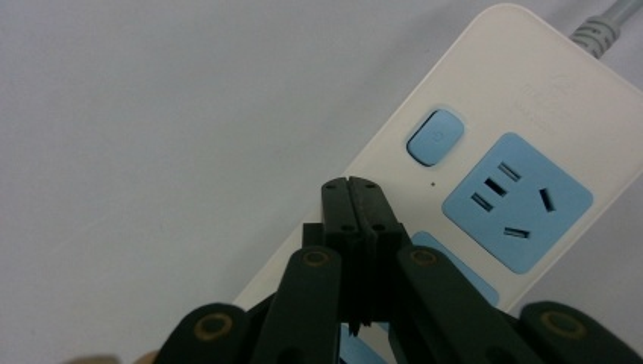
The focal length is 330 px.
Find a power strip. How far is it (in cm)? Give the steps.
Pixel: (501, 160)
Edge pixels: (425, 79), (591, 222)
Span in pixels = sqrt((591 - 425)^2 + (222 - 79)^2) = 219 px
Real span: about 6.9 cm
Distance from the camera = focal length * real span / span in pixels = 330 * 6.9 / 219 = 10.4 cm
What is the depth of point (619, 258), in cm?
12.9
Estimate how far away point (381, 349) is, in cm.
10.1
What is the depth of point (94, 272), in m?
0.16
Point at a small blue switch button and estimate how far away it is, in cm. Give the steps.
Pixel: (434, 140)
Edge pixels: (416, 160), (454, 116)
Span in pixels = sqrt((454 - 416)^2 + (160 - 116)^2) = 58 px
Real span: about 1.8 cm
Distance from the camera = focal length * real span / span in pixels = 330 * 1.8 / 58 = 10.2 cm
